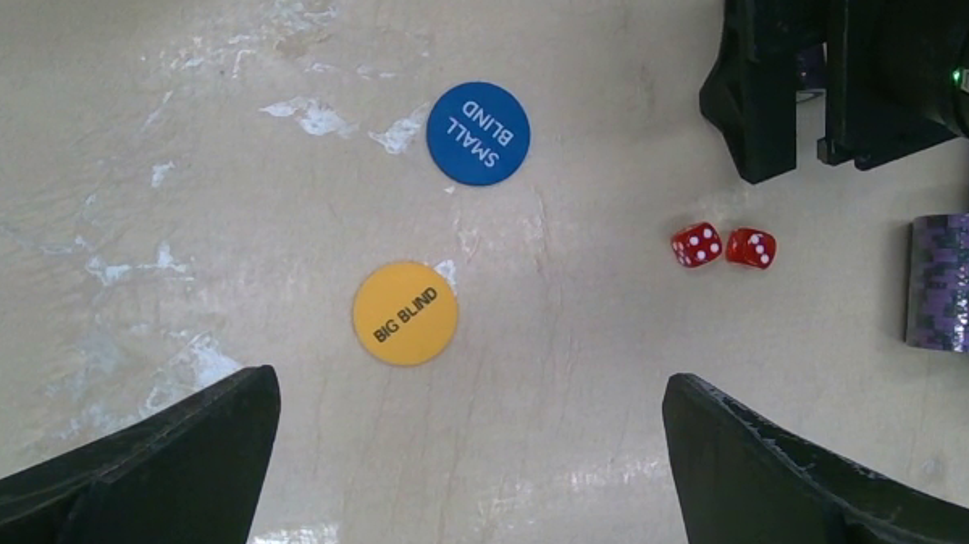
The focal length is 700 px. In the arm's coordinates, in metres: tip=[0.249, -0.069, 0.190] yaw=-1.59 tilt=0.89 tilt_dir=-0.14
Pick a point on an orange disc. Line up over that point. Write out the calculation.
Orange disc: at (404, 313)
Where the gripper would land: (430, 334)
Offset right in the picture ≈ -0.011 m
Offset up in the picture ≈ 0.010 m
Picture right, in the arm's axes = (cos(yaw), sin(yaw)) = (cos(-1.59), sin(-1.59)) = (-0.019, -1.000)
Picture up, in the arm's axes = (-sin(yaw), cos(yaw)) = (1.000, -0.019)
Move = offset right × picture right + offset up × picture up = -0.011 × (-0.019, -1.000) + 0.010 × (1.000, -0.019) = (0.010, 0.011) m
Goal = tip + move = (0.249, -0.069) + (0.010, 0.011) = (0.259, -0.058) m
Distance to move = √(0.010² + 0.011²) = 0.015 m
Lined up before the move (within 0.02 m)? 0.015 < 0.02, so yes
